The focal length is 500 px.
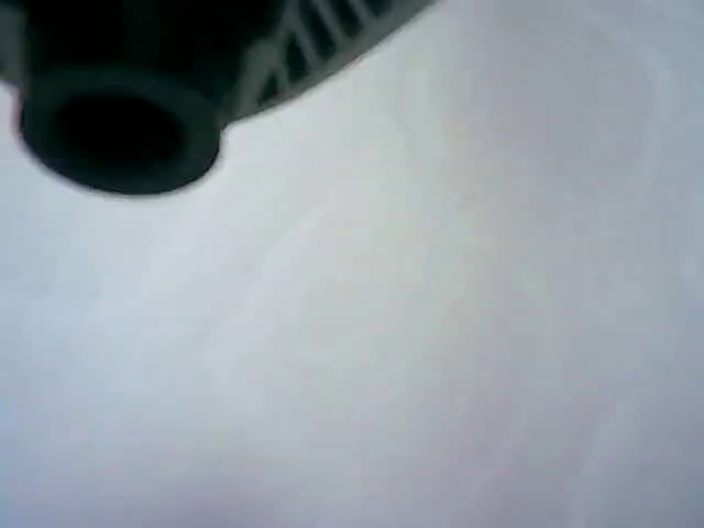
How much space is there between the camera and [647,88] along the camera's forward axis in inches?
7.35

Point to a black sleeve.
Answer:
(116,130)
